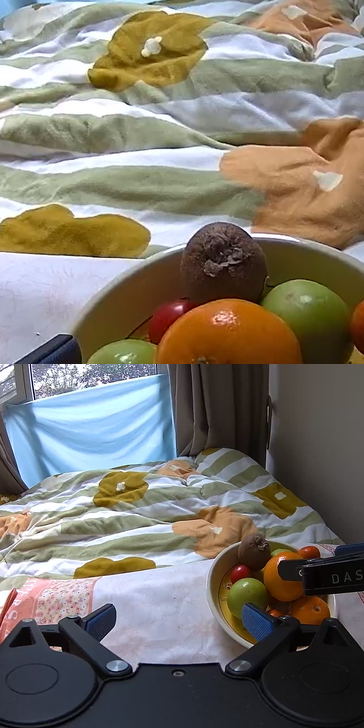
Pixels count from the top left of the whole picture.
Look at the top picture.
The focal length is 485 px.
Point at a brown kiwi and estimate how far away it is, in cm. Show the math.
Pixel: (223, 263)
Edge pixels: (180, 265), (266, 260)
Size in the image = √((266 - 180)² + (265 - 260)²) = 86 px
Physical size ≈ 4.4 cm
Distance from the camera = focal length · physical size / size in the image = 485 · 4.4 / 86 = 24.8 cm
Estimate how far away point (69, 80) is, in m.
0.879
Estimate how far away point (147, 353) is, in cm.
21.0
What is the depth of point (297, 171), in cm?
61.9
